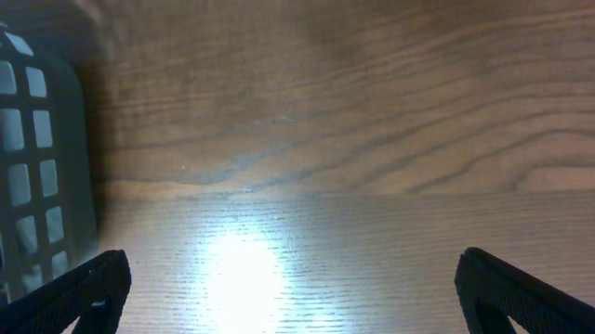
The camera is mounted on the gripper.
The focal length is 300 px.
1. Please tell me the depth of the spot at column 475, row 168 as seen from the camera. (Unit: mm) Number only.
224
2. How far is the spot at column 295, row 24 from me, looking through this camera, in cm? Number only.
22.7
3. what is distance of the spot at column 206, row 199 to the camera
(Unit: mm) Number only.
258
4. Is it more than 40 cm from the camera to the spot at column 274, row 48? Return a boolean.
false
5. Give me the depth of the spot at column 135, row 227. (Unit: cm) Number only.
27.1
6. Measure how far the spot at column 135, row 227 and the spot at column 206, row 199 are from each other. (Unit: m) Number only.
0.076
